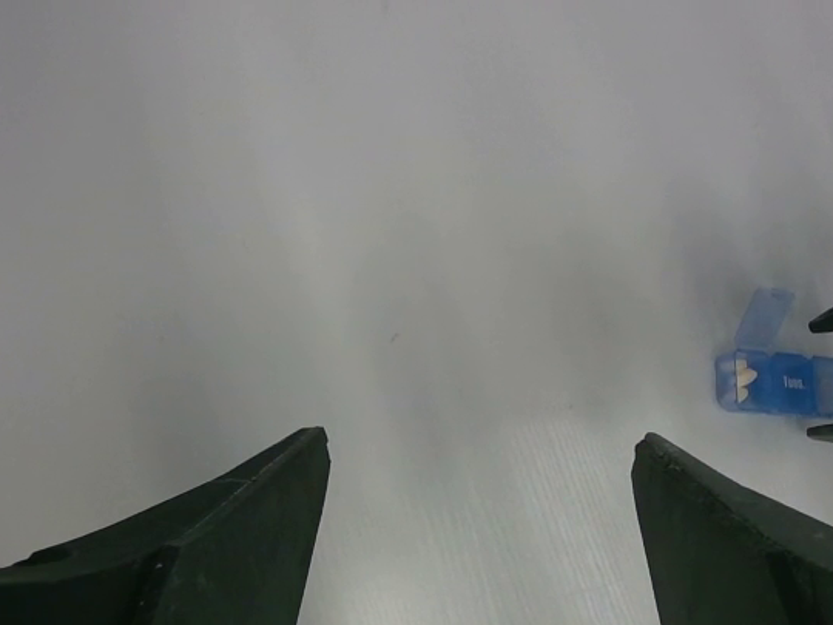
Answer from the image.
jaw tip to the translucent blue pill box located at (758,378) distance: 29.2 centimeters
